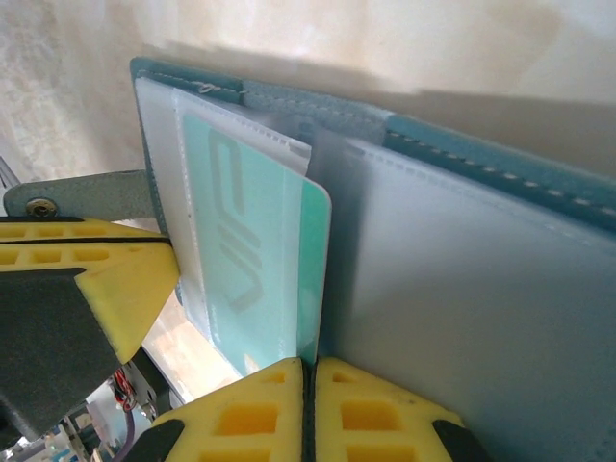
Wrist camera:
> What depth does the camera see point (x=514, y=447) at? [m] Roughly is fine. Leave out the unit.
0.06
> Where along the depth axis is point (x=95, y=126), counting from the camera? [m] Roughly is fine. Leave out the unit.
0.18
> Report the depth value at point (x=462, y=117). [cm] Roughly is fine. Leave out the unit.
6
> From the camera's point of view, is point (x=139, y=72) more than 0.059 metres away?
yes
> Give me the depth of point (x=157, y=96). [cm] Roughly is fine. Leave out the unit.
10
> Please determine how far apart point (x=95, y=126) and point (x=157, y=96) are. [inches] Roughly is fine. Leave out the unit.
4
